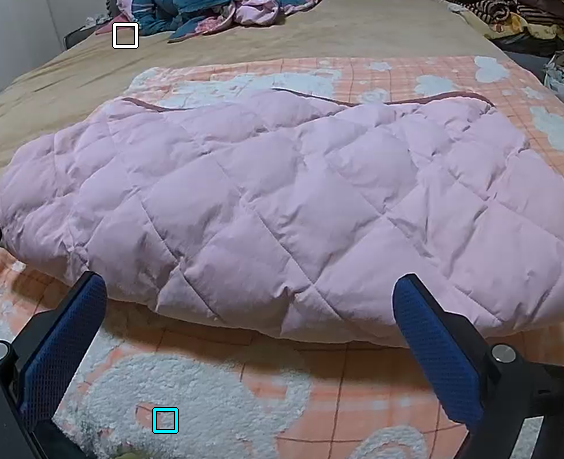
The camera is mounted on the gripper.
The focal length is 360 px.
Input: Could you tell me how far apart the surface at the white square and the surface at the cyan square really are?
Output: 1.8 m.
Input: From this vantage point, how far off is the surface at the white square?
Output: 1.4 m.
